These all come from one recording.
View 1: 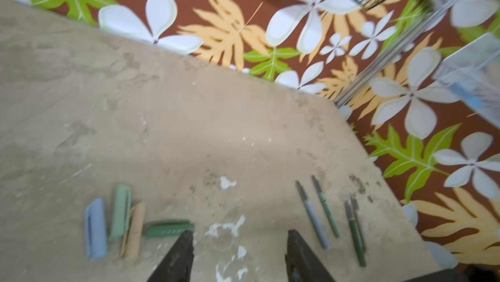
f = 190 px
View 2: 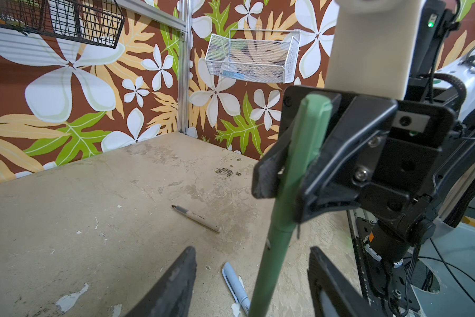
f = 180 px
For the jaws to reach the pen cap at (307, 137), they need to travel 2.2 centimetres to the right, 6.3 centimetres up and 0.3 centimetres forward.
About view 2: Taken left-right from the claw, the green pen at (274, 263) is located 1.2 centimetres to the right.
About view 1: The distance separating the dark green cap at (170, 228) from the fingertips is 17.4 centimetres.
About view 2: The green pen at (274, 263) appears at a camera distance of 9.0 centimetres.
